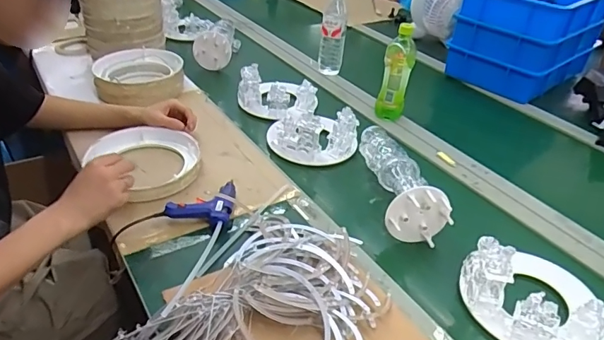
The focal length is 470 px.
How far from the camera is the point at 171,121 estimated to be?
37.74 inches

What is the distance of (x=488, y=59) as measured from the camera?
1.238 m

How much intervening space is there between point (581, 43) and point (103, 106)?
4.020 ft

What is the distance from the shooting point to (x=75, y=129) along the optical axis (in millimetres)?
1032

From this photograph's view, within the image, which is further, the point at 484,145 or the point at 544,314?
the point at 484,145

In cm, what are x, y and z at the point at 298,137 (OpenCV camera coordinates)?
(-0.8, -6.5, 93.5)

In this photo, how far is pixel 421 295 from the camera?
0.782 meters

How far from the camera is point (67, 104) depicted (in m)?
0.994

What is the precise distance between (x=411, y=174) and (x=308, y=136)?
0.689 feet

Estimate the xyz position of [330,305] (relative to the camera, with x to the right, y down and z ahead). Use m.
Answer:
(0.036, 0.174, 0.597)

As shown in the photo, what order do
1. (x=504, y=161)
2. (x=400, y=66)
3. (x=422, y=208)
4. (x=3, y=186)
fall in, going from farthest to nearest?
(x=504, y=161) → (x=400, y=66) → (x=3, y=186) → (x=422, y=208)

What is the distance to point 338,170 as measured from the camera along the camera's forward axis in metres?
0.958

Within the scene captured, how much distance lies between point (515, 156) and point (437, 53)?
45.4 cm

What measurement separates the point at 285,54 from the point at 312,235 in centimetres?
80.5

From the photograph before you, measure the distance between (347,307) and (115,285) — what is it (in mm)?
374

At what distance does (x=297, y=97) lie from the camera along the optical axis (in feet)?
3.603

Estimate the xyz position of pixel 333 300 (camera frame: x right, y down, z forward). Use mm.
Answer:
(41, 170, 608)

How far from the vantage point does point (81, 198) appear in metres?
0.626

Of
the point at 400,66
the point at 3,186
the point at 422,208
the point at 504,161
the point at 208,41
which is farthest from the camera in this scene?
the point at 504,161

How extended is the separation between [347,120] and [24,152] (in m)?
1.352

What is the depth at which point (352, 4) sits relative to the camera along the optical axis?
180.9 cm

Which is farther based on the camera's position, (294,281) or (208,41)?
(208,41)

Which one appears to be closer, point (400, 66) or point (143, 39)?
point (400, 66)
